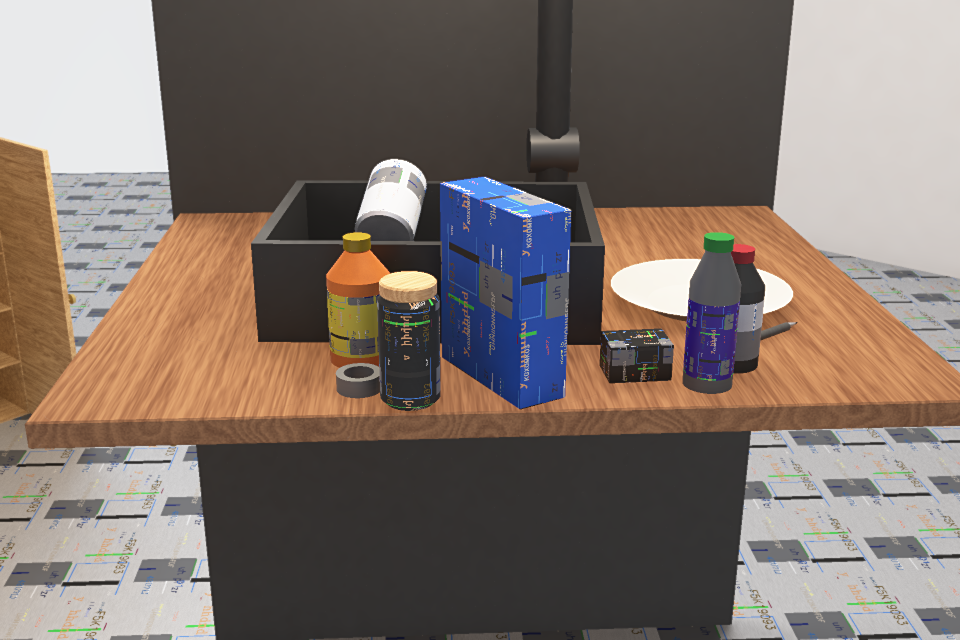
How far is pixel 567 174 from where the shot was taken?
66.95 inches

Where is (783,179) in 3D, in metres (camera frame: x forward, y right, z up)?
(4.513, 1.244, 0.576)

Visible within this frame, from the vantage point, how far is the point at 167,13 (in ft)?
5.570

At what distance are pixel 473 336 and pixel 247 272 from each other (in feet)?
1.582

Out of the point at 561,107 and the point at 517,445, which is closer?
the point at 561,107

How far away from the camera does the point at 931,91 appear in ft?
13.236

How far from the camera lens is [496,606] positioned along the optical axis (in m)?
2.121

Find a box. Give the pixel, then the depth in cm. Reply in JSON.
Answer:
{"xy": [505, 289], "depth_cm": 109.8}

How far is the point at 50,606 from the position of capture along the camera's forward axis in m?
2.220

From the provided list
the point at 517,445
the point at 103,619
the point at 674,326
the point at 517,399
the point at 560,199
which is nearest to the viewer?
the point at 517,399

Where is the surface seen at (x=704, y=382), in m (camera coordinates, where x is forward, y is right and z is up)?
(1.152, 0.235, -0.065)

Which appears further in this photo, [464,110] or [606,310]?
[464,110]

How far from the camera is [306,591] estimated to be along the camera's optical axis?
208.5 cm

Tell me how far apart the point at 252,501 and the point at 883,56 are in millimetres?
3139

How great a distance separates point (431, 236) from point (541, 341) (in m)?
0.471

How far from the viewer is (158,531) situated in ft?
8.149

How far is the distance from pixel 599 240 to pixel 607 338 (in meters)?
0.132

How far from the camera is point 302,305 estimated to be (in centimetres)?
127.1

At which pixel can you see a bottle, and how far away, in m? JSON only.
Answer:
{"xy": [354, 303], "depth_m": 1.182}
